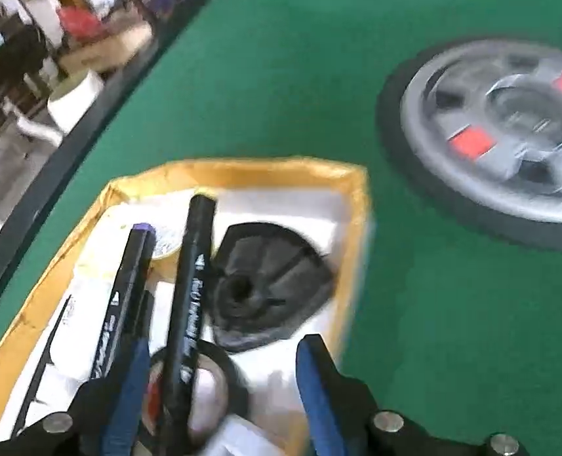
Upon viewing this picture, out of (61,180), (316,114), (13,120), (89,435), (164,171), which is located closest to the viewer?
(89,435)

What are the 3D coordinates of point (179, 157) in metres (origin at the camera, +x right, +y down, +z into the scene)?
(-0.080, -0.056, 0.310)

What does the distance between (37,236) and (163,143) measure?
5.51 inches

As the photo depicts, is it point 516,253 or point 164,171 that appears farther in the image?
point 164,171

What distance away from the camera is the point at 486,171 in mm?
219

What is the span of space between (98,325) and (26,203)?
0.232 meters

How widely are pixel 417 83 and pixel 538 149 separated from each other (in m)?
0.109

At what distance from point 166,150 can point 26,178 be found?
195.6 cm

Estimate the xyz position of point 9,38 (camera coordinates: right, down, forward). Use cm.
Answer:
(-109.2, -80.8, 125.8)

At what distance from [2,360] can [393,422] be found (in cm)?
23.1

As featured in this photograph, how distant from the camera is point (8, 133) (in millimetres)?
2162

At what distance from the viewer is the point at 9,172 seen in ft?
6.308

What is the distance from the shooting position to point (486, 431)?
0.141m

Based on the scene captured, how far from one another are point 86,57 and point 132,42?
14.77 inches

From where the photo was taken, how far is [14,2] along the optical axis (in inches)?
85.01

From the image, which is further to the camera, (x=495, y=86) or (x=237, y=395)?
(x=495, y=86)

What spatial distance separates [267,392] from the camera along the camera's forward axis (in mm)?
175

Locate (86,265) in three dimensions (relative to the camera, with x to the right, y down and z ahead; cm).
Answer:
(-12.2, 2.3, 23.2)

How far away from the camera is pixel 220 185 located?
229 millimetres

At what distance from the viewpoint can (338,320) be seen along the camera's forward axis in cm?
16.4

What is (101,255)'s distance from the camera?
233 mm

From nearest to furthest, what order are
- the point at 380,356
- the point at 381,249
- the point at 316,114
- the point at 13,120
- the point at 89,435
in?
the point at 89,435, the point at 380,356, the point at 381,249, the point at 316,114, the point at 13,120

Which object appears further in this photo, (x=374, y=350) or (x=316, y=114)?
(x=316, y=114)
